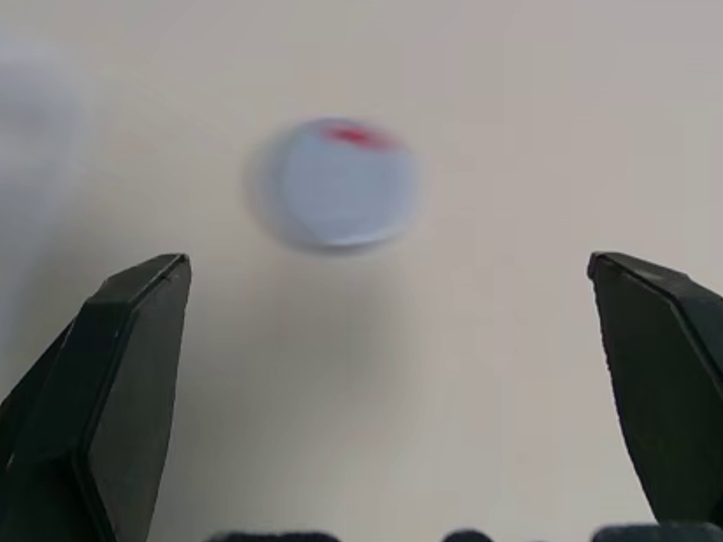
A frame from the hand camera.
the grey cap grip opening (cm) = 4.9
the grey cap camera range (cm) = 23.3
